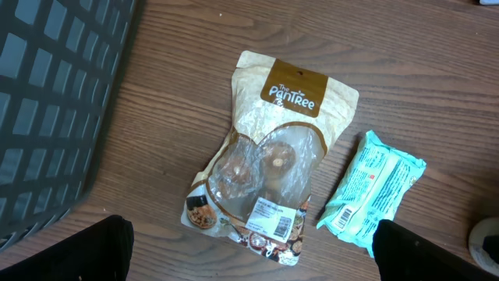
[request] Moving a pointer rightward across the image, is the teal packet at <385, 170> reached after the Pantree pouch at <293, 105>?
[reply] Yes
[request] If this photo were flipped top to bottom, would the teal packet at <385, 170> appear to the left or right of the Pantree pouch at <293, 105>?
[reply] Right
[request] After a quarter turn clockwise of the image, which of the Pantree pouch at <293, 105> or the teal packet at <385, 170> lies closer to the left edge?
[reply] The teal packet
